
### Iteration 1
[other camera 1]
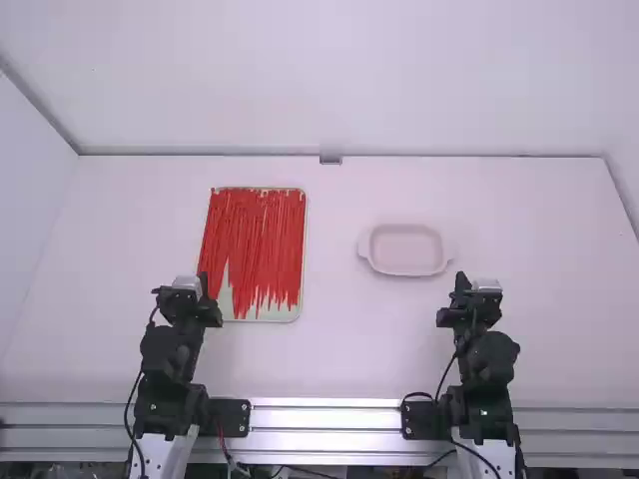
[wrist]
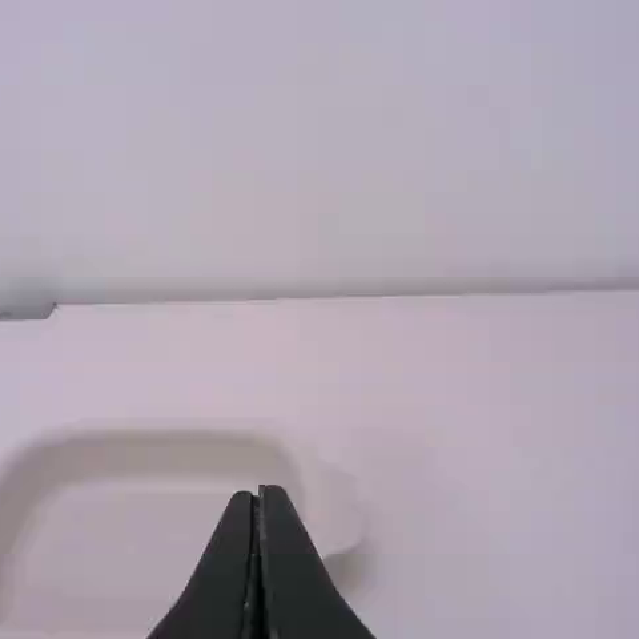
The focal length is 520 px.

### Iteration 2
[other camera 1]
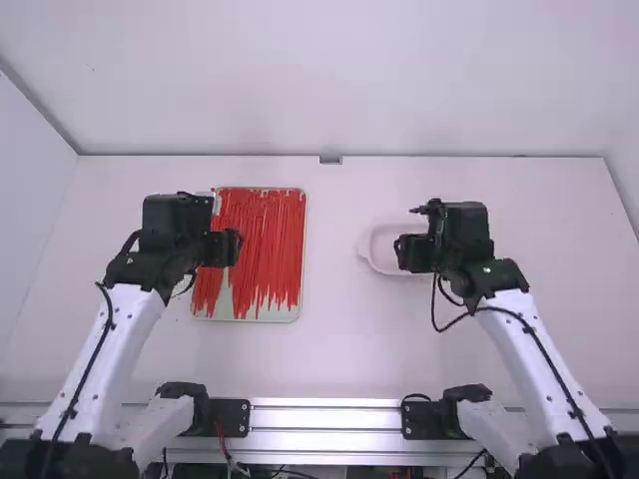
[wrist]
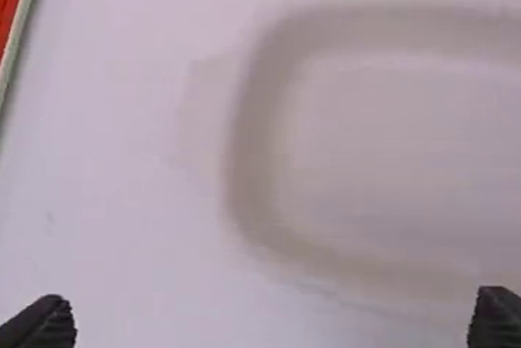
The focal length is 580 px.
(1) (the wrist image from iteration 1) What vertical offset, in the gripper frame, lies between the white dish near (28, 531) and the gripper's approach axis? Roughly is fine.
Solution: down by 18 centimetres
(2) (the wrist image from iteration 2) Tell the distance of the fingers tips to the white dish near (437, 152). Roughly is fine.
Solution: 21 centimetres
